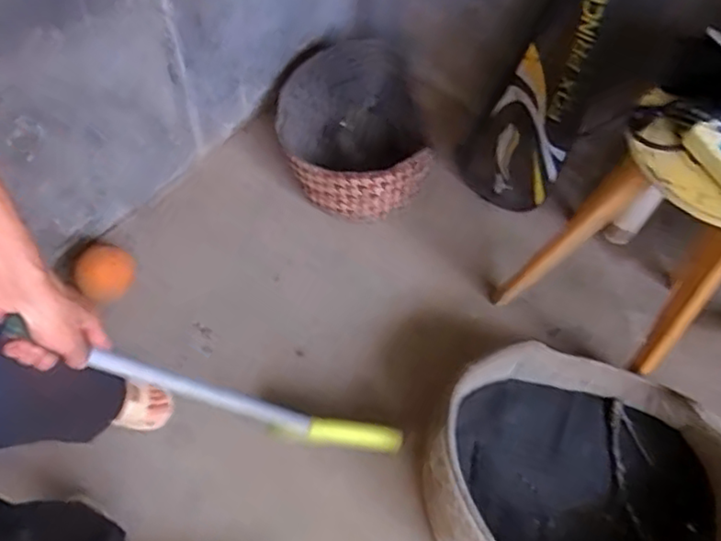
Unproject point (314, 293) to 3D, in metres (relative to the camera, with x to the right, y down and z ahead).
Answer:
(-0.102, 0.050, 1.393)

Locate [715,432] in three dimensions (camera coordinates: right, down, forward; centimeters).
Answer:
(62.5, 28.4, 115.6)

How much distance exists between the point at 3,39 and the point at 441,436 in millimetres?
993

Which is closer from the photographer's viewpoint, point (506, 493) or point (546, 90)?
point (506, 493)

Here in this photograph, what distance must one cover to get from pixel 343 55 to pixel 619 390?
1007mm

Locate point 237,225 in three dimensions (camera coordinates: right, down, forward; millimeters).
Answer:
(-288, -106, 1469)

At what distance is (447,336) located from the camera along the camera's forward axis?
4.448ft

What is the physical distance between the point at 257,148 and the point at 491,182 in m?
0.58

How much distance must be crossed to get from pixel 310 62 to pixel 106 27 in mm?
583

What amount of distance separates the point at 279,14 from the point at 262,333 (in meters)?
0.75

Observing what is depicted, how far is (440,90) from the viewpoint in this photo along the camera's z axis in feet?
5.07

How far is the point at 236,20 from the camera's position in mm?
1364

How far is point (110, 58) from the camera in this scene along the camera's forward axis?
1.14 meters

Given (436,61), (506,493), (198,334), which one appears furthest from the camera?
(436,61)

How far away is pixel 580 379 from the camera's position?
128.1 cm

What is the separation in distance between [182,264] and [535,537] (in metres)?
0.90

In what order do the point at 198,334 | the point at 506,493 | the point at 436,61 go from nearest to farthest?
1. the point at 506,493
2. the point at 198,334
3. the point at 436,61

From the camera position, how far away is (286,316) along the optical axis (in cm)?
136.9

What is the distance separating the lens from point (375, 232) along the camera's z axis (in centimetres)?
147.0

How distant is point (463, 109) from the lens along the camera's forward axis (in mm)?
1524

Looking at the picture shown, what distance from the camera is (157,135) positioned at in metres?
1.35

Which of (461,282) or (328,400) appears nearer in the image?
(328,400)
